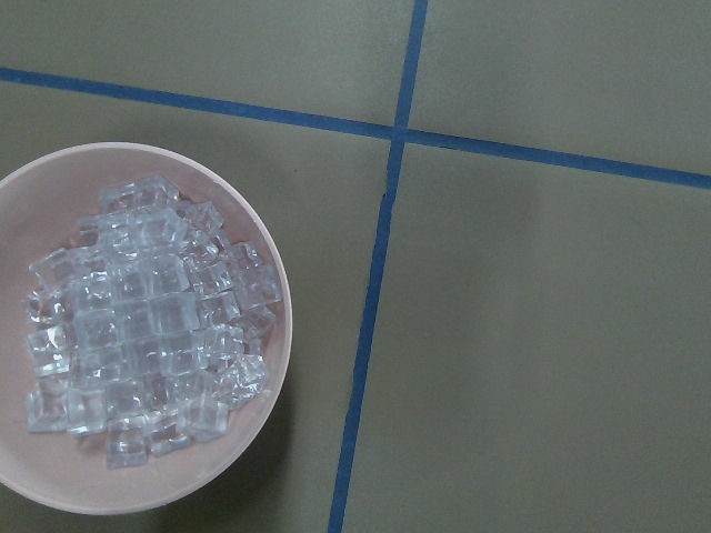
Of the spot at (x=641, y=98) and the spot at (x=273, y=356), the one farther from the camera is the spot at (x=641, y=98).
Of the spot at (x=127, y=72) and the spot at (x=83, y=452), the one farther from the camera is the spot at (x=127, y=72).
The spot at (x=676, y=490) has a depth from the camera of 36.3 centimetres.
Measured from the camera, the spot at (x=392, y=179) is 37.9 centimetres away.
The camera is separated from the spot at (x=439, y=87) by 38.2 centimetres.
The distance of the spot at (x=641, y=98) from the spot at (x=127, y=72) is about 38.4 centimetres.
